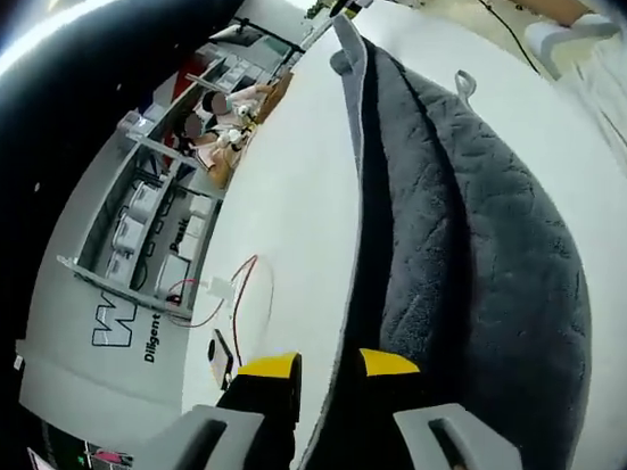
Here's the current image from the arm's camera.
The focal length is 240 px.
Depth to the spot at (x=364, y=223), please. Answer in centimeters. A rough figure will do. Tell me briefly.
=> The range from the camera to the spot at (x=364, y=223) is 17 cm.
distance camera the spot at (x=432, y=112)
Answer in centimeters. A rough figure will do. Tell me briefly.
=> The spot at (x=432, y=112) appears at a camera distance of 20 cm.
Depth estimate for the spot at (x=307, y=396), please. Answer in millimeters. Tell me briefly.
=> The spot at (x=307, y=396) lies at roughly 198 mm from the camera.
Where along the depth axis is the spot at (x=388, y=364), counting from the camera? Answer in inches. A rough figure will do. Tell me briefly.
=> The spot at (x=388, y=364) sits 3 in from the camera.
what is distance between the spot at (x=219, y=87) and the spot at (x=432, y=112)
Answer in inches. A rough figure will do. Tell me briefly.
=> The straight-line distance between the spot at (x=219, y=87) and the spot at (x=432, y=112) is 151 in.
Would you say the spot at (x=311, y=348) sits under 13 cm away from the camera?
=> Nope
